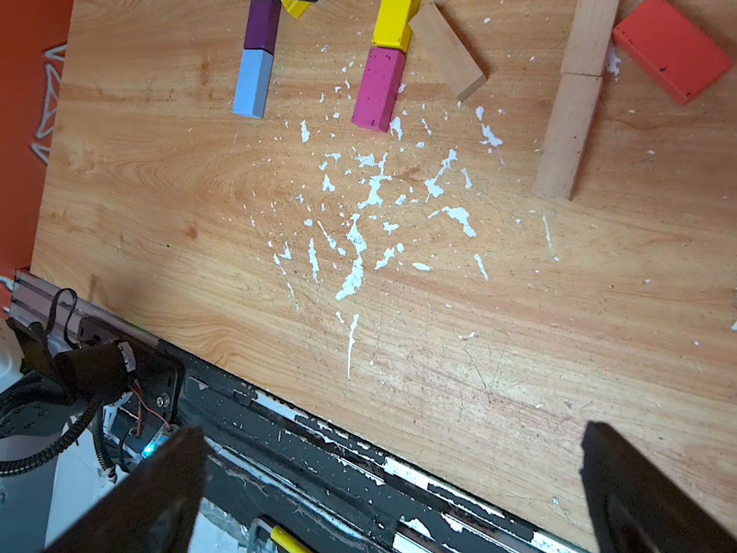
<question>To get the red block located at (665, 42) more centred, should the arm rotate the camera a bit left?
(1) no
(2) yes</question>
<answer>1</answer>
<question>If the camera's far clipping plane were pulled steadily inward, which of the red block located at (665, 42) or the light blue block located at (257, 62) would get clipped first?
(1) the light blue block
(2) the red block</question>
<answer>1</answer>
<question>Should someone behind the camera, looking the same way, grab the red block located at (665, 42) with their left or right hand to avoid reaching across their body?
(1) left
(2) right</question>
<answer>2</answer>
